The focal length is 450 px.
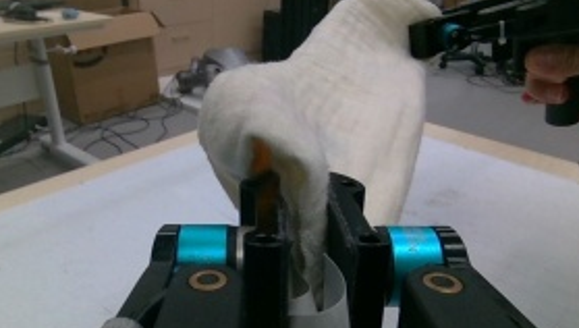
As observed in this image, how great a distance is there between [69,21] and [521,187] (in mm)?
1466

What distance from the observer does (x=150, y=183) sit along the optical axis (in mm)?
482

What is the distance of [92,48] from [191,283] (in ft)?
8.127

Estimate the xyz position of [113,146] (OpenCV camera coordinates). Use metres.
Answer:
(-0.873, -0.087, 2.168)

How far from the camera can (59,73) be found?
7.514 ft

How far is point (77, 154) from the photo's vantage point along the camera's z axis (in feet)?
6.253

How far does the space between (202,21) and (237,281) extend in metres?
3.300

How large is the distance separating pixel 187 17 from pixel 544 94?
3004 mm

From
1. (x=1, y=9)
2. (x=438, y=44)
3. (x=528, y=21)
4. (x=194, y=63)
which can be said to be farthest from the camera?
(x=194, y=63)

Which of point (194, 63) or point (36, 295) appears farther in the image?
point (194, 63)

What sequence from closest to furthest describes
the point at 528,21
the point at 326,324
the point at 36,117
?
1. the point at 326,324
2. the point at 528,21
3. the point at 36,117

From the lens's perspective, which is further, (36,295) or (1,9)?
(1,9)

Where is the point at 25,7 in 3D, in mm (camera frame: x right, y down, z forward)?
(-956, -569, 1585)

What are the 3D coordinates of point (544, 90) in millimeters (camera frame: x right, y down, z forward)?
(187, -54, 350)

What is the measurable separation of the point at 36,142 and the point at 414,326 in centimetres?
242.4

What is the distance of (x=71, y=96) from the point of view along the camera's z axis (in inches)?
90.88

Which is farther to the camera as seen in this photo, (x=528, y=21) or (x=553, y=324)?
(x=553, y=324)

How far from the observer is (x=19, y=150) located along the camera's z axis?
206.4cm

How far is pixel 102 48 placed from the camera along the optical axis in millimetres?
2305

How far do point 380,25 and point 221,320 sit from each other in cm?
27.8

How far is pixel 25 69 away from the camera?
1.778m

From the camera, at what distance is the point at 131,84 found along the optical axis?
2.501 m

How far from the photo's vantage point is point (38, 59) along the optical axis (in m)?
1.769
